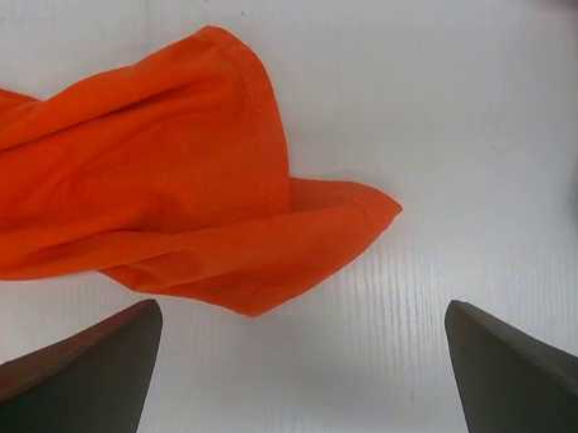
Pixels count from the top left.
Between the surface at (52,43) and the surface at (366,206), the distance is 0.222 metres.
distance from the surface at (3,166) to the surface at (94,387) is roughly 0.214 metres
The surface at (273,74) is at a depth of 0.312 metres.
The camera sees the surface at (52,43) at a depth of 0.322 metres.
Measured from the camera, the surface at (366,206) sits behind the surface at (94,387) by 0.176 metres.
distance from the surface at (273,74) to the surface at (565,233) is roughly 0.200 metres
In camera coordinates, the surface at (3,166) has a depth of 0.274 metres.
